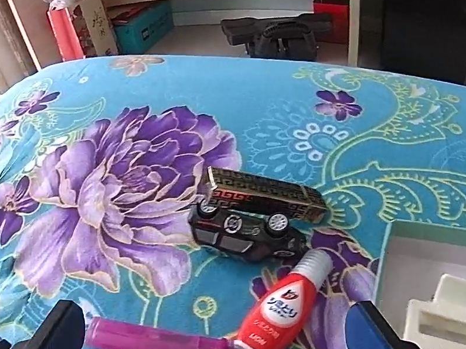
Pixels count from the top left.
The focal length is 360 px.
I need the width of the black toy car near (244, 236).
2.5 cm
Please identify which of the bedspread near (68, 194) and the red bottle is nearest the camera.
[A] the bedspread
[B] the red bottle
B
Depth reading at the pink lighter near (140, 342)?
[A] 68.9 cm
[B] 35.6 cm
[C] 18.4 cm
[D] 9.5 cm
C
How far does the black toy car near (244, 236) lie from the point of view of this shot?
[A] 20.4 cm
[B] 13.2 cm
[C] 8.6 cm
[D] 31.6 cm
A
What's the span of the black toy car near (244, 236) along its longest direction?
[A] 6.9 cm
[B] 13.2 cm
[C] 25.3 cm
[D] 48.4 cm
A
